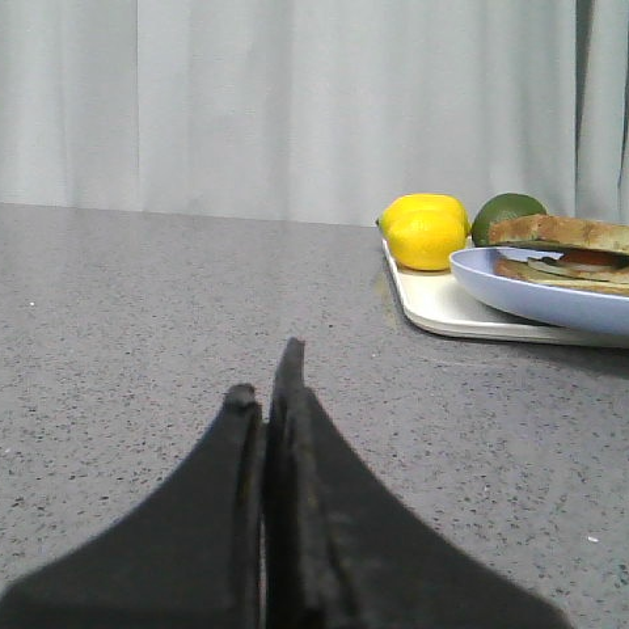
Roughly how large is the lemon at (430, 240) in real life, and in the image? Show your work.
Real size ≈ 7.1 cm
Opposite edges: (387, 240), (465, 240)
Size in the image = 465 - 387 = 78 px
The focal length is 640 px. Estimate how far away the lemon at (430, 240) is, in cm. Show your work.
Depth = focal length × real size / size in the image = 640 × 7.1 / 78 = 58.3 cm
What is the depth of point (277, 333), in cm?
44.7
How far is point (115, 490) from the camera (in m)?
0.277
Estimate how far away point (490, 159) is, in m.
0.764
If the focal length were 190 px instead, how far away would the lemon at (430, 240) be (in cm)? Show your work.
Depth = focal length × real size / size in the image = 190 × 7.1 / 78 = 17.3 cm
